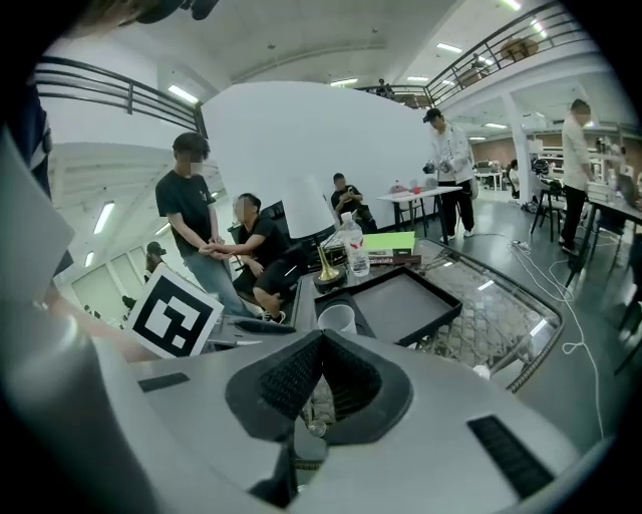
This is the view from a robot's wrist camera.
Operator: In this image, is pixel 371,324 over 17 cm away from the camera? Yes or no?
Robot: Yes
Operator: Between pixel 327,338 and pixel 405,123, which is further from where the shot was taken?
Robot: Pixel 405,123
Operator: So how far away from us is pixel 347,155 in this picture? Round it.
Robot: 223 cm
Operator: Give the depth of pixel 252,184 relative to the camera. Round it.
Robot: 233 cm
Operator: Can you tell how far pixel 259,207 is from the camera? Round it.
Robot: 119 cm
Operator: Need depth of pixel 232,160 from the camera. Round it.
Robot: 219 cm
